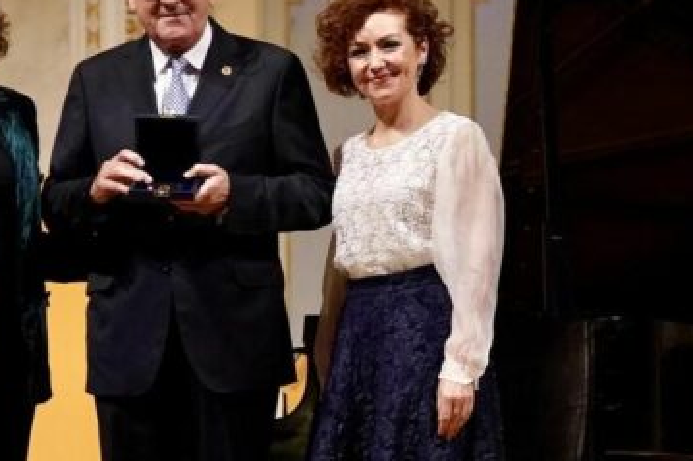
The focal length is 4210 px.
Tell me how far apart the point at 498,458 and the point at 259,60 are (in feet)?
2.79

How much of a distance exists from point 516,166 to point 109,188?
6.09ft

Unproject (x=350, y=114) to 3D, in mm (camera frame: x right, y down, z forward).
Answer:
(13, -386, 14059)

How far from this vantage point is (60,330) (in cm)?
1335

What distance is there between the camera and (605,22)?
8495 millimetres

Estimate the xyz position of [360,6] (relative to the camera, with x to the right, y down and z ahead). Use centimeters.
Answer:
(3, -42, 788)

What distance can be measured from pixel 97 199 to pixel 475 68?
22.6ft

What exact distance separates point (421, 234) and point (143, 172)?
27.6 inches

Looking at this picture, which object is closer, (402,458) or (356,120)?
(402,458)

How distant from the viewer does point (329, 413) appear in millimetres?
7761

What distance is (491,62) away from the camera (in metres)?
14.1

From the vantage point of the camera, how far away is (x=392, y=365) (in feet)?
25.1

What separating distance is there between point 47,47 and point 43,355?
6258mm

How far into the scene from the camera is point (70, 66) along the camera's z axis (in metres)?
13.7

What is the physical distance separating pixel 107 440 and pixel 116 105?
2.02ft

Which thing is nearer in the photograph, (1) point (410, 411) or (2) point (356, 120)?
(1) point (410, 411)

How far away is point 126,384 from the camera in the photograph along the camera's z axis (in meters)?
7.27

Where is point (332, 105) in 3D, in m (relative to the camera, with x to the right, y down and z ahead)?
(-0.05, -0.42, 14.04)

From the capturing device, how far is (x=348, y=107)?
14.1m

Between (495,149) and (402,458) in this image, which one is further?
(495,149)

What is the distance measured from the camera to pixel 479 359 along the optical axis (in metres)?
7.52
